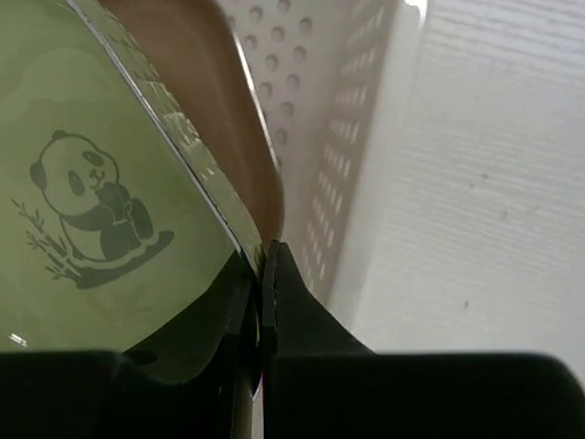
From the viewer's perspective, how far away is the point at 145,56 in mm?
199

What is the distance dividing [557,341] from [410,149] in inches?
4.23

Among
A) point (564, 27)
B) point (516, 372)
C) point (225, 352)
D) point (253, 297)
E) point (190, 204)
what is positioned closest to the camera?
point (516, 372)

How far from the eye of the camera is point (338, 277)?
0.237 m

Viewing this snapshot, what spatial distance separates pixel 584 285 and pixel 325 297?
110 mm

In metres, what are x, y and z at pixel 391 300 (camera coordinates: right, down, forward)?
(0.044, 0.036, 0.238)

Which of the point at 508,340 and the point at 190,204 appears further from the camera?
the point at 508,340

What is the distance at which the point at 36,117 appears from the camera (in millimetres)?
170

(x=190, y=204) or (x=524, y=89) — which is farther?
(x=524, y=89)

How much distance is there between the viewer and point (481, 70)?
20.8 cm

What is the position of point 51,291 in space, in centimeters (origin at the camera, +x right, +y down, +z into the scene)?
(-8.5, 2.5, 18.5)

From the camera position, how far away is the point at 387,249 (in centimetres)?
23.2

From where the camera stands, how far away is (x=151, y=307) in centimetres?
18.1

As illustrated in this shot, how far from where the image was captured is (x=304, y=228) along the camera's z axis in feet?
0.754

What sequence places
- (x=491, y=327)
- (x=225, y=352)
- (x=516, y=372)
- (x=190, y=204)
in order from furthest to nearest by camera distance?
(x=491, y=327), (x=190, y=204), (x=225, y=352), (x=516, y=372)

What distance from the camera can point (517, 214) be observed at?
222mm

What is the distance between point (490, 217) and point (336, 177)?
0.067 meters

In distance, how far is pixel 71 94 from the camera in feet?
0.547

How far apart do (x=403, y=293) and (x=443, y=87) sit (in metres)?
0.090

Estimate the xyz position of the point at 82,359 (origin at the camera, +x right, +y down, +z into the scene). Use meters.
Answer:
(-0.013, 0.009, 0.034)

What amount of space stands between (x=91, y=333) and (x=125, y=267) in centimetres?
2.8

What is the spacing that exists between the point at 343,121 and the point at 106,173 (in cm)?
9.7

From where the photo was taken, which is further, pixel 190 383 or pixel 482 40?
pixel 482 40
